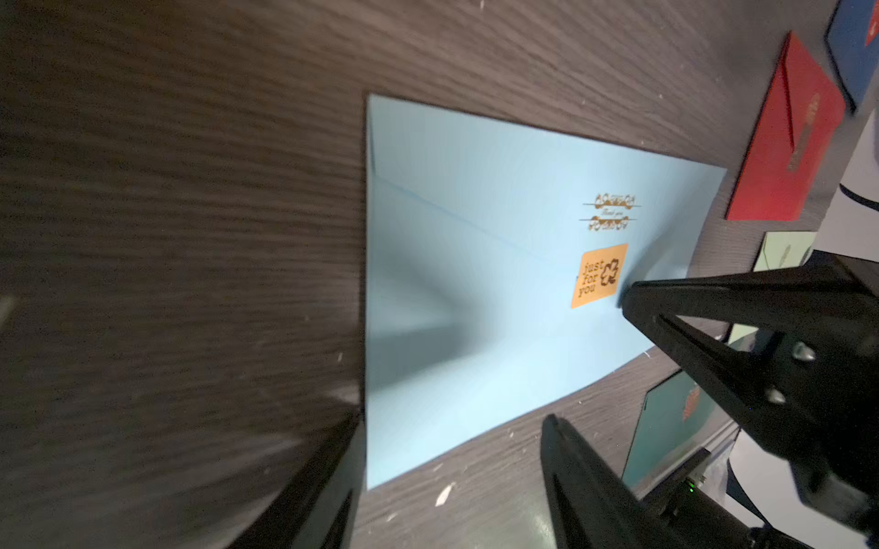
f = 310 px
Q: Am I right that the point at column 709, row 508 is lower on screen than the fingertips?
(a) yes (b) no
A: a
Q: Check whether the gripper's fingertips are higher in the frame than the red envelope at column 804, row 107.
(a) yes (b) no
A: b
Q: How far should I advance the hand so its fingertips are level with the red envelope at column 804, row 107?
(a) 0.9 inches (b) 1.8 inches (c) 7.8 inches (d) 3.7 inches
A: c
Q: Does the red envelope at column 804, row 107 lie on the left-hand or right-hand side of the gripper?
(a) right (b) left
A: a
